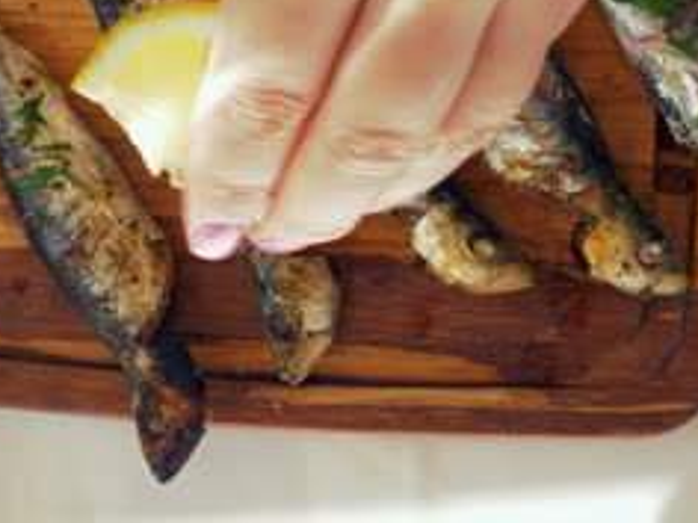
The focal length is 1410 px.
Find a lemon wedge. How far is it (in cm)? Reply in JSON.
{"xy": [152, 78], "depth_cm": 31.2}
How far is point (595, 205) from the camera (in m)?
0.408
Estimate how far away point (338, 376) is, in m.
0.430
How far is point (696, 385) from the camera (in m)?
0.425
